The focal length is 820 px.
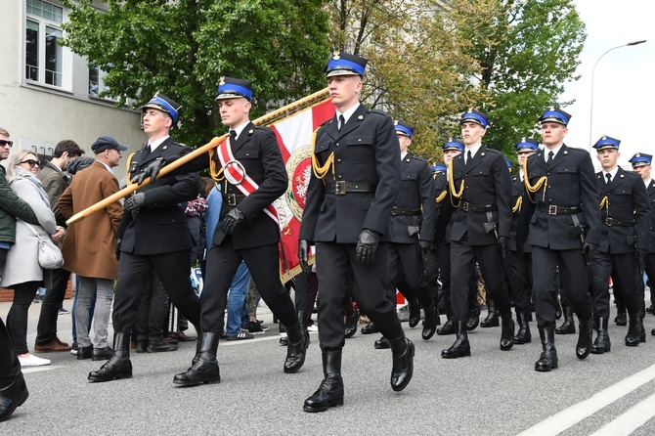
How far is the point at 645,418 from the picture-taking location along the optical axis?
477cm

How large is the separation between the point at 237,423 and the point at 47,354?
3.82m

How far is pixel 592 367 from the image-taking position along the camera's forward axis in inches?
270

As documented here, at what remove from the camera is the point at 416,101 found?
2391 centimetres

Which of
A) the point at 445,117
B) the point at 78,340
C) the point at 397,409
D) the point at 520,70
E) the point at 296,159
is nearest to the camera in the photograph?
the point at 397,409

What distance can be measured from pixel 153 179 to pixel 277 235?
3.27 feet

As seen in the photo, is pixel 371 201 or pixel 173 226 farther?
pixel 173 226

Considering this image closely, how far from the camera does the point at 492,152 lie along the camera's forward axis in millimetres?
7773

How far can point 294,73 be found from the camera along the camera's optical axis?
23.1 metres

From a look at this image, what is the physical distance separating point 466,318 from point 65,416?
3873 mm

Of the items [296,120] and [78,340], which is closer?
[78,340]

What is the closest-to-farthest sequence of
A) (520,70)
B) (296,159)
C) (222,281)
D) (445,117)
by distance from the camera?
1. (222,281)
2. (296,159)
3. (445,117)
4. (520,70)

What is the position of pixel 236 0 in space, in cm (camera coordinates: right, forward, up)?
(-209, 1864, 497)

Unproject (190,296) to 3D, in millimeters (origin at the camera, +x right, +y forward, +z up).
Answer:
(-1078, 6402, -618)

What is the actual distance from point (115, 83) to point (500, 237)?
14.9 meters

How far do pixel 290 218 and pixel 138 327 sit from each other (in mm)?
2105

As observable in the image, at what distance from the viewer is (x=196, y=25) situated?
2039 cm

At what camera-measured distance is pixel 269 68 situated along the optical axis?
64.8 feet

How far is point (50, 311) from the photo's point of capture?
7.78 m

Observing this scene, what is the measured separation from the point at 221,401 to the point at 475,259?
11.1ft

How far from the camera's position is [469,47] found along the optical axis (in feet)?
89.5

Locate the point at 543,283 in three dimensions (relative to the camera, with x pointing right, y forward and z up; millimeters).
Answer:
(1837, 6949, -562)

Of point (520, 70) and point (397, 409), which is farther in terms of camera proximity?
point (520, 70)
